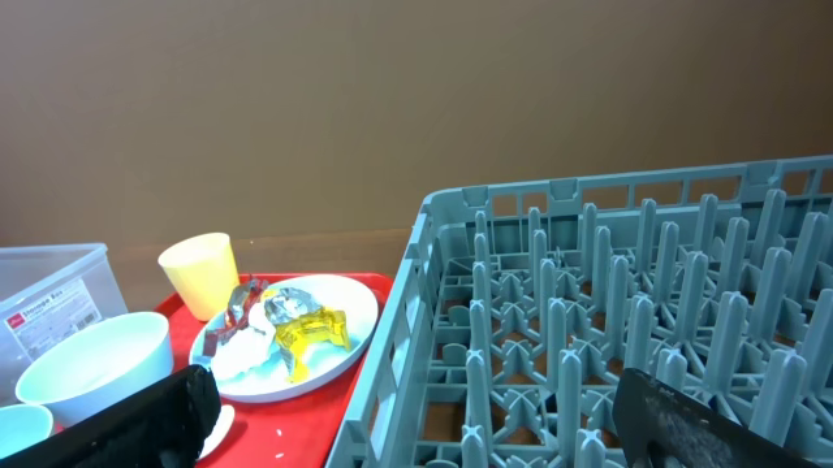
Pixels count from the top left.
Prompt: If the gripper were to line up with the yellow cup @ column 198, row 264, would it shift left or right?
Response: left

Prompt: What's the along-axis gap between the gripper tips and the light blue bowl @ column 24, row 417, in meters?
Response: 0.153 m

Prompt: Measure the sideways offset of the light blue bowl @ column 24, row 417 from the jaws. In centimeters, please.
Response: 29.1 cm left

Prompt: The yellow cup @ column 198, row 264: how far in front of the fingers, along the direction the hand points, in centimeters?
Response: 31.4 cm

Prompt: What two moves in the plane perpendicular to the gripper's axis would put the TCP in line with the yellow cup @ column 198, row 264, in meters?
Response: 0.227 m left and 0.143 m down

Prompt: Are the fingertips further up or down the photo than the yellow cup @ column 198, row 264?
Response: down

